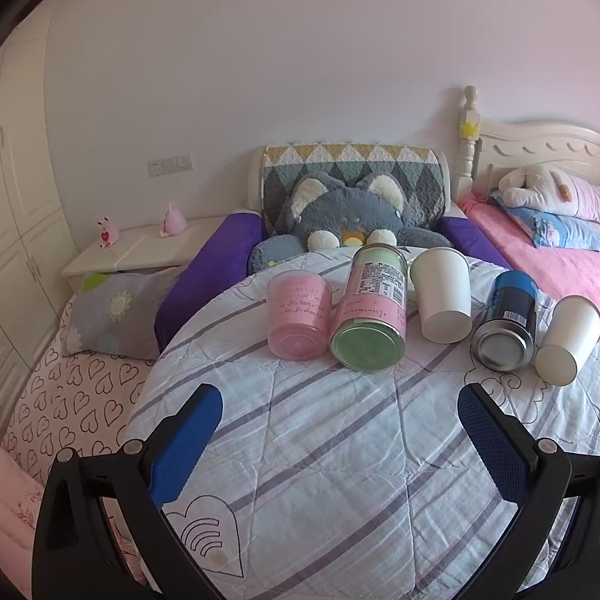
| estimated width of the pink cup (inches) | 2.2 |
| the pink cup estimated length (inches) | 3.4 |
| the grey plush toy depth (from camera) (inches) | 33.3 |
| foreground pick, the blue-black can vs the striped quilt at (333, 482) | striped quilt |
